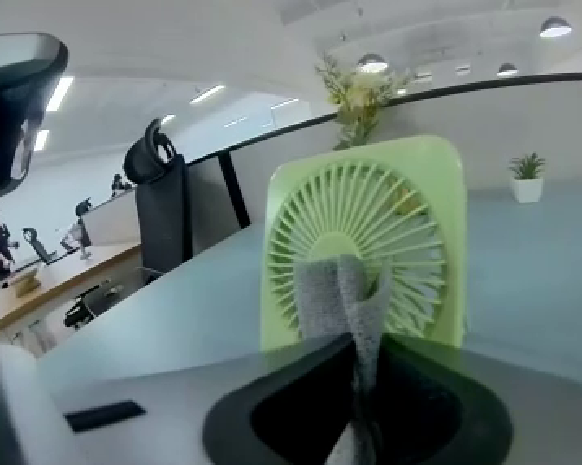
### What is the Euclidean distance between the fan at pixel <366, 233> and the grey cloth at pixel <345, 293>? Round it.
0.03 metres

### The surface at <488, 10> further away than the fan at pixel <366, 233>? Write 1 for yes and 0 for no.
1

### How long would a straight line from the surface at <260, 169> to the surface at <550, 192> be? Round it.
0.73 metres

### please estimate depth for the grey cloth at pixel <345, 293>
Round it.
0.11 metres

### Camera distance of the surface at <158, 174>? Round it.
0.78 metres

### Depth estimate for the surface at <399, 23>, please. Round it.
3.45 metres

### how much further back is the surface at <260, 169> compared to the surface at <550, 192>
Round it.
0.44 metres

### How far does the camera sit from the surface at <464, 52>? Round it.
3.66 metres

